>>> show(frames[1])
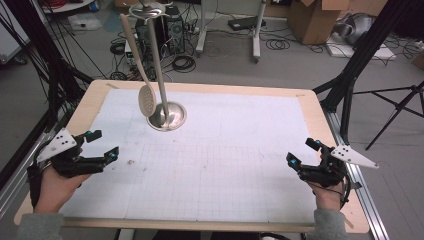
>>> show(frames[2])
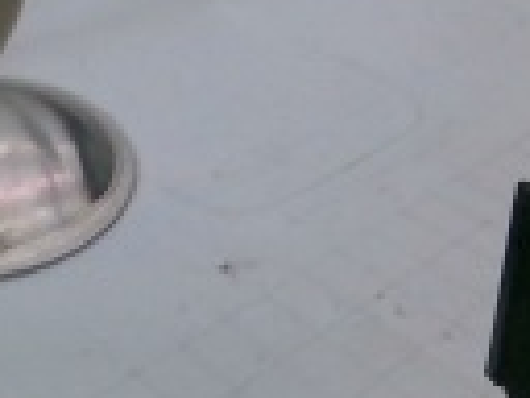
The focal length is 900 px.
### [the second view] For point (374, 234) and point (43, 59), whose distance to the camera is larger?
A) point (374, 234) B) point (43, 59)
B) point (43, 59)

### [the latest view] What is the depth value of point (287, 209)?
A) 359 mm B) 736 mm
A) 359 mm

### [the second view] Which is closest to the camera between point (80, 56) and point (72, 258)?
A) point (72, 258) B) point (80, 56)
A) point (72, 258)

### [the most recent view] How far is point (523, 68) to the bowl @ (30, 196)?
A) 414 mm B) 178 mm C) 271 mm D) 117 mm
C) 271 mm

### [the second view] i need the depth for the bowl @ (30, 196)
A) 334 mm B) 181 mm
A) 334 mm

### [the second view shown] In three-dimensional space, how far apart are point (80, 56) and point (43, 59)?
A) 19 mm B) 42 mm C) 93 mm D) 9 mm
A) 19 mm

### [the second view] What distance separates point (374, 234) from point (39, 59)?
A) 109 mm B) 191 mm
B) 191 mm

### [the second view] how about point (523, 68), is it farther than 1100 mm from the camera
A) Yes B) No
B) No

